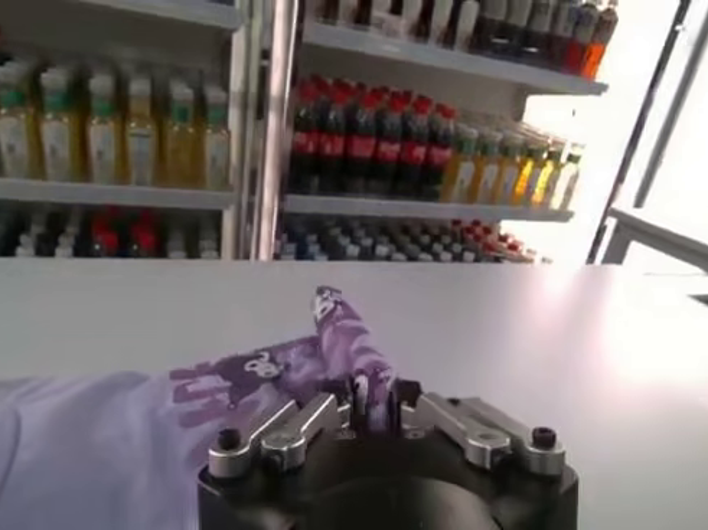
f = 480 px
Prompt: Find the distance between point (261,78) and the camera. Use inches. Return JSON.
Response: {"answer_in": 33.6}

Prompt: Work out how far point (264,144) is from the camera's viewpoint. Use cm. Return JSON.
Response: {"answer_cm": 88.6}

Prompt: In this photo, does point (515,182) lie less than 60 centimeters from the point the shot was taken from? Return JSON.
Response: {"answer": false}

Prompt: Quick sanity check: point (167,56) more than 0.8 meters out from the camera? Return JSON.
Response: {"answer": true}

